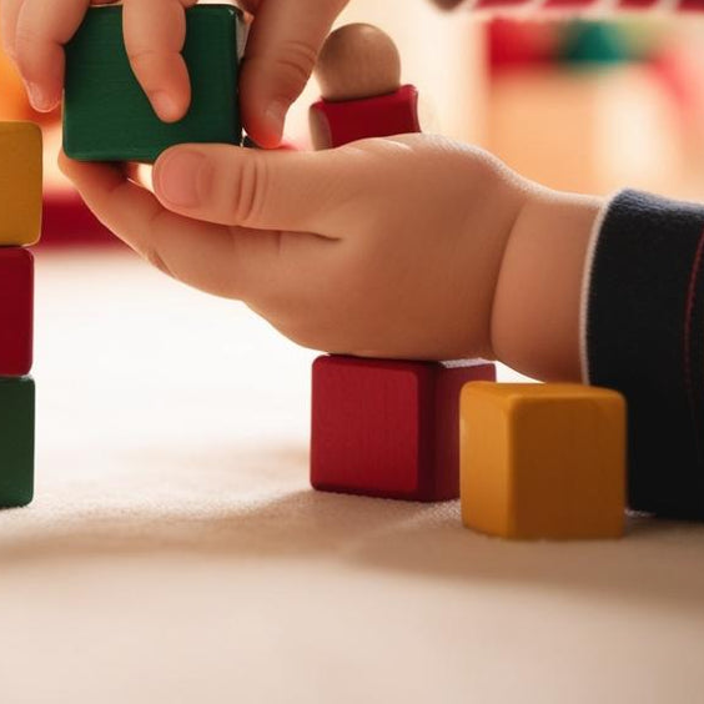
- The toy block tower at (380, 393) — how wide is it in reality? Answer in millimetres. Answer in JSON.
- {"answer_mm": 42}
- How long is the toy block tower at (380, 393), measured along its longest visible side? Answer in millimetres. Answer in JSON.
- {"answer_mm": 114}
